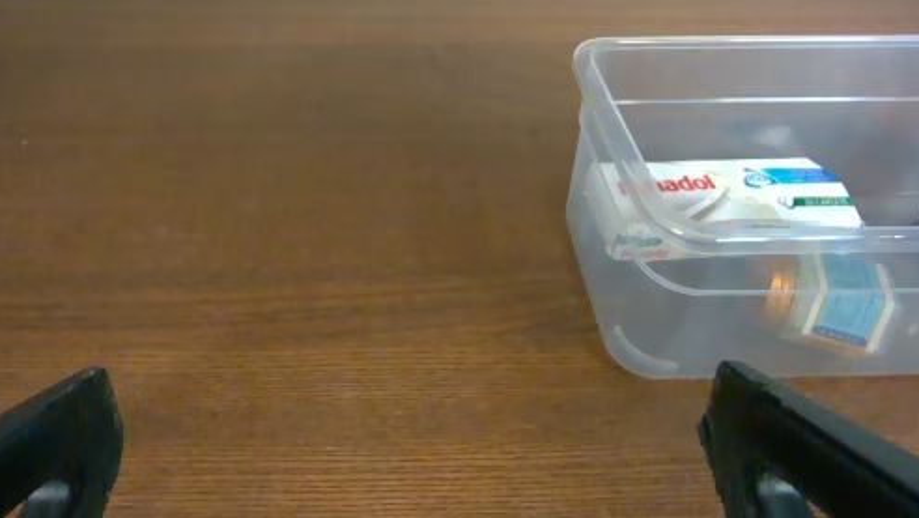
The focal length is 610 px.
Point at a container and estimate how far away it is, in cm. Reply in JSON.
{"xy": [589, 126], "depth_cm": 26.0}
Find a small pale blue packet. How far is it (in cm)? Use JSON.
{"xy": [845, 303], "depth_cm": 22.8}
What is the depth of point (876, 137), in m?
0.32
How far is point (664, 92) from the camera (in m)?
0.30
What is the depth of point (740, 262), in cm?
21.0
